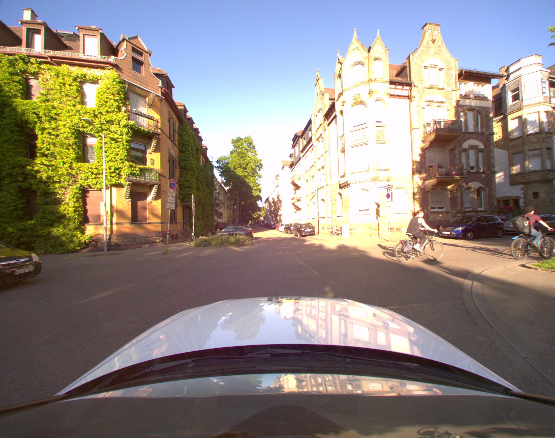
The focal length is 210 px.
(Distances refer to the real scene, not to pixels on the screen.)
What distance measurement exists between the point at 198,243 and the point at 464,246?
15.1 meters

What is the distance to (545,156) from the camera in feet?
64.3

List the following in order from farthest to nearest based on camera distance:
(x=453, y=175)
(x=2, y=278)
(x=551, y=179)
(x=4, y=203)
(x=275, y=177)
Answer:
(x=275, y=177) → (x=551, y=179) → (x=453, y=175) → (x=4, y=203) → (x=2, y=278)

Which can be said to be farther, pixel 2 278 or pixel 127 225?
pixel 127 225

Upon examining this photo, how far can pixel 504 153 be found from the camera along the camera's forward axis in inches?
874

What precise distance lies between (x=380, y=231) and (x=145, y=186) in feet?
57.6

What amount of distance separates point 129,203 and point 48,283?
898 centimetres

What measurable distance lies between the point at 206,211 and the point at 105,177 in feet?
58.0

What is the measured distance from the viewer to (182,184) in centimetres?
1908

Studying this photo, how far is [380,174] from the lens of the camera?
53.1 feet

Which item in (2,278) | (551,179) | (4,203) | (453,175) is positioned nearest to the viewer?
(2,278)

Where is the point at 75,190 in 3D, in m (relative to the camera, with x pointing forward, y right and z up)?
(12.35, -12.27, 1.59)

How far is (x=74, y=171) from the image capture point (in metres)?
12.1

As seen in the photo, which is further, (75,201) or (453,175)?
(453,175)

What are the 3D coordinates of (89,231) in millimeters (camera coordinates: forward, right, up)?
(12643, -11660, -799)

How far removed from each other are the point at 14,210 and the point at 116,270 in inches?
412

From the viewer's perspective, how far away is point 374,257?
7690mm

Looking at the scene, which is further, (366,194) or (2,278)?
(366,194)

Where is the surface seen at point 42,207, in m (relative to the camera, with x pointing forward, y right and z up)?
(11.85, -13.66, 0.57)

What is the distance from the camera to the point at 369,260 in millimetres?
7307

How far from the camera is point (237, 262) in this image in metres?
7.64

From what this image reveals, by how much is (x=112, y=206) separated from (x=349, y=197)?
17078 millimetres

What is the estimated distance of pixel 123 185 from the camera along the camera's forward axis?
43.0 ft
